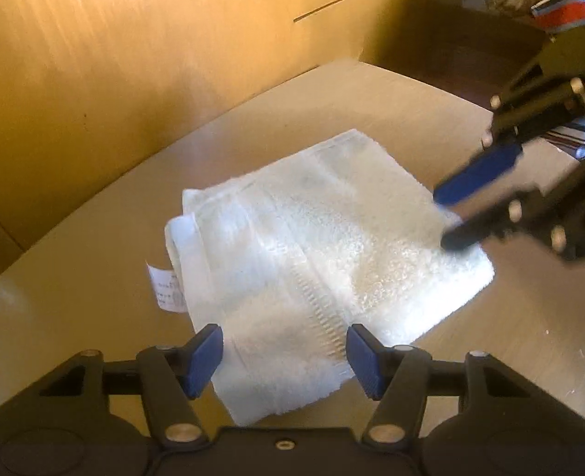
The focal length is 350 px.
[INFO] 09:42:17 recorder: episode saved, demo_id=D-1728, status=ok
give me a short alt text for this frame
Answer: Folded white towel between robot grippers
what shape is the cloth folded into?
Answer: It's folded into a rough rectangle.
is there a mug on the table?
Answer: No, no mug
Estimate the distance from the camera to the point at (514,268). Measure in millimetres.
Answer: 191mm
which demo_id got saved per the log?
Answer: D-1728
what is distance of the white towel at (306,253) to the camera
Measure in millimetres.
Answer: 210mm
